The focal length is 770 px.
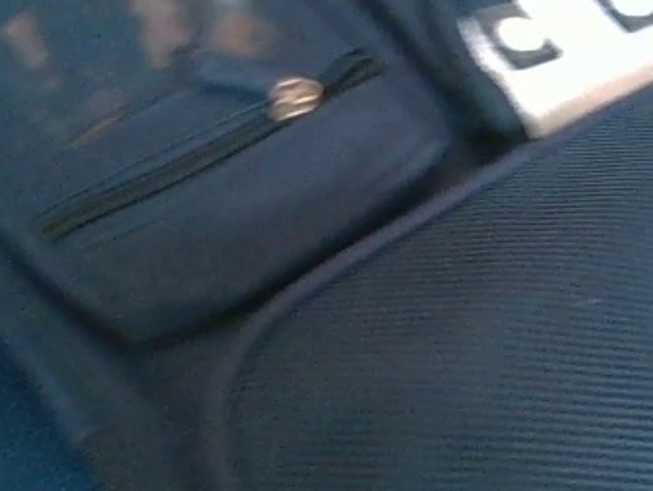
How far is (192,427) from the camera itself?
18.6 centimetres

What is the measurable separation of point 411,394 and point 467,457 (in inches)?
0.69

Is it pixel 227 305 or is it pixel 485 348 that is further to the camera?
pixel 227 305

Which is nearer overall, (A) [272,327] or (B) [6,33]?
(A) [272,327]

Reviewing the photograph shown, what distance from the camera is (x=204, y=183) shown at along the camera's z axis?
21.7 centimetres

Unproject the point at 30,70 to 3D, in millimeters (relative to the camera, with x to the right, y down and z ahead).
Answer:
(-88, -51, 240)

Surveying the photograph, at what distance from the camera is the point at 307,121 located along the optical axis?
0.745 feet

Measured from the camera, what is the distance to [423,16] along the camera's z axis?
0.250 meters

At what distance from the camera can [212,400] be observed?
161mm

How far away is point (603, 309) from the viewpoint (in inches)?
6.78

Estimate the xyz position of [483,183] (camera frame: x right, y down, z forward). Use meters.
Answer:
(0.040, -0.016, 0.195)

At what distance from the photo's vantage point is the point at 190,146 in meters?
0.224

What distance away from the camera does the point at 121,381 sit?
0.636 feet

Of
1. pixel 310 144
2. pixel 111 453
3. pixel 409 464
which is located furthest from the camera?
pixel 310 144

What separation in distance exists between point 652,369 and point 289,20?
6.13 inches

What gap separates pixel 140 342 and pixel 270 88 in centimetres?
8.6

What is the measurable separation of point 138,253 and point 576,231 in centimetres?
11.3

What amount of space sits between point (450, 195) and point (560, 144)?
37 mm

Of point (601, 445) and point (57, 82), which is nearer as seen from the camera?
point (601, 445)

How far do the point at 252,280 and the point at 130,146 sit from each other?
56 millimetres

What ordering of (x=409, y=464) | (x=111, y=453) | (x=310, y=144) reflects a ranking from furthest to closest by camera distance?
(x=310, y=144) → (x=111, y=453) → (x=409, y=464)

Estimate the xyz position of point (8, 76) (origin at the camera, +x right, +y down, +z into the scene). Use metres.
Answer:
(-0.093, -0.049, 0.239)

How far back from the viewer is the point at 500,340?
0.167m
